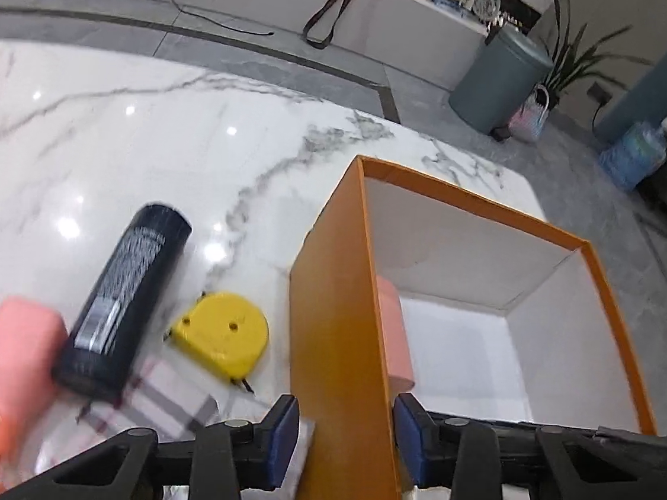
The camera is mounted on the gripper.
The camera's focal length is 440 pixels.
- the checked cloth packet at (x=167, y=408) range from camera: 0.22 meters
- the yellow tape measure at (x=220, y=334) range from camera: 0.26 meters
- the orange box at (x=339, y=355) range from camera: 0.21 meters
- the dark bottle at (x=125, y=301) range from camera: 0.22 meters
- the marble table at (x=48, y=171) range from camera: 0.28 meters
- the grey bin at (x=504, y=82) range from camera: 1.41 meters
